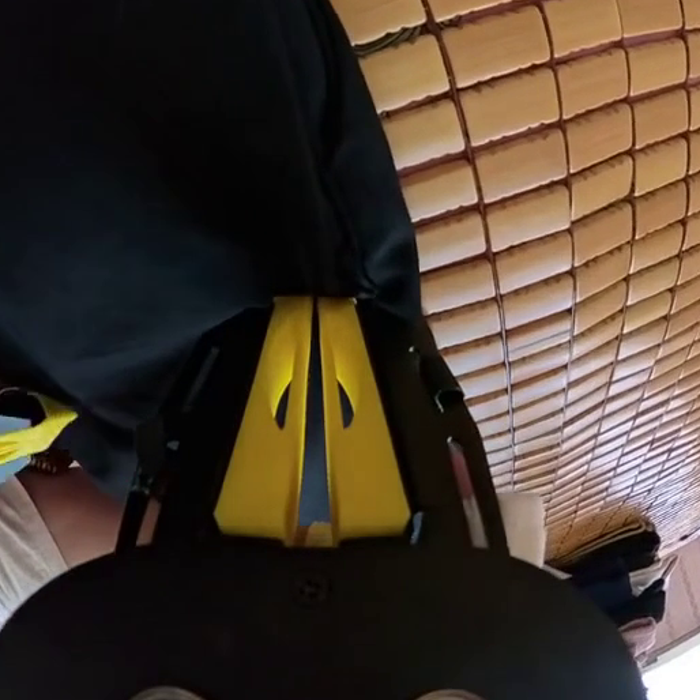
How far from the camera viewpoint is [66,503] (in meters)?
0.382

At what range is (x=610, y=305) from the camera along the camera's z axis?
219mm

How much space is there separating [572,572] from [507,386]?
1.904ft

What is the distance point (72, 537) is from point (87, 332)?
37.8cm

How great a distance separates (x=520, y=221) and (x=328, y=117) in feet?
0.351

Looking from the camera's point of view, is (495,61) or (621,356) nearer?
(495,61)

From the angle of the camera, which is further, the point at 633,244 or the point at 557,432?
the point at 557,432

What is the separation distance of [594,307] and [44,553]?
612mm

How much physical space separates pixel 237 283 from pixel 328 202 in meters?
0.057

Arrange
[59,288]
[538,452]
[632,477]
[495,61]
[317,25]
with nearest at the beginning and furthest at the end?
[317,25], [495,61], [59,288], [538,452], [632,477]

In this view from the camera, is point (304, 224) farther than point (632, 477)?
No

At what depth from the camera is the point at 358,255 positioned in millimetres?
158

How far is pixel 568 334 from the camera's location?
0.227m

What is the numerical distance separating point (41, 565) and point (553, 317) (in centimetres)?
59.2

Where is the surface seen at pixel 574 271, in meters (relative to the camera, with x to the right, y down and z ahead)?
(0.129, -0.040, 0.196)

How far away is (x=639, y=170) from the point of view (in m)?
0.158

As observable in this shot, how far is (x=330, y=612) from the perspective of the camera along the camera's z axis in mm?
47

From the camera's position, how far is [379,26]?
0.347 feet

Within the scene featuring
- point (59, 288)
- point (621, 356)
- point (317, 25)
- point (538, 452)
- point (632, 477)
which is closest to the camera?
point (317, 25)

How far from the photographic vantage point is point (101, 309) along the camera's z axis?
16.8cm

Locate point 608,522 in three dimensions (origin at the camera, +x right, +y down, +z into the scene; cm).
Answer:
(44.6, 31.0, 55.1)

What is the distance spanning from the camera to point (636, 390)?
0.967 ft

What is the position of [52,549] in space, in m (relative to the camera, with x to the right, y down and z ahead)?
(-0.357, 0.267, 0.355)
